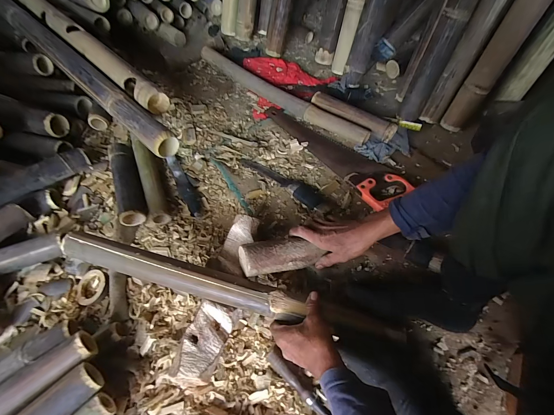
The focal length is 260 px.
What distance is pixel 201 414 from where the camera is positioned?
460 mm

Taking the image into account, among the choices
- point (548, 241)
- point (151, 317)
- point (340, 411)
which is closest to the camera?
point (548, 241)

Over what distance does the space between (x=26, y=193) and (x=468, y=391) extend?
1029 millimetres

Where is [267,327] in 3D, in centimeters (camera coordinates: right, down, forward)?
(-1.9, 24.0, 53.1)

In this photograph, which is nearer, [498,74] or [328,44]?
[498,74]

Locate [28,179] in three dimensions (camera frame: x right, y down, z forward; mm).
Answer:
(-604, -69, 643)

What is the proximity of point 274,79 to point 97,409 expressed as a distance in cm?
92.7

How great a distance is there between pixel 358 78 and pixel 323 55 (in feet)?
0.530

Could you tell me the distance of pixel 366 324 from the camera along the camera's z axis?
483 mm

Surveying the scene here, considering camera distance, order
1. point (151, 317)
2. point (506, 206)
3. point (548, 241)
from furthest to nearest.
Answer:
point (151, 317) > point (506, 206) > point (548, 241)

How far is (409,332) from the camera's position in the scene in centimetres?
51.5

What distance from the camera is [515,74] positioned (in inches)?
26.54

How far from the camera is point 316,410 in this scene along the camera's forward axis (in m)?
0.455

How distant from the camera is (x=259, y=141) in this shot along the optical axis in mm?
784

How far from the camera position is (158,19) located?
1.003m

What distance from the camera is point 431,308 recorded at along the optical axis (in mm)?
471

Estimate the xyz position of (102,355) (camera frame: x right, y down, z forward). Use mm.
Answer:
(-330, 279, 500)

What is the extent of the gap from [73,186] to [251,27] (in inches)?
32.33

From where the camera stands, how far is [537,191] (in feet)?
0.757

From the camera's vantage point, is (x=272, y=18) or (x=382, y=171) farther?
(x=272, y=18)

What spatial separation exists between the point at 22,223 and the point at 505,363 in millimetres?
1029

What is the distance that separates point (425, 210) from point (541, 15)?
1.803 feet

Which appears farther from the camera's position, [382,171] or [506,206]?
[382,171]
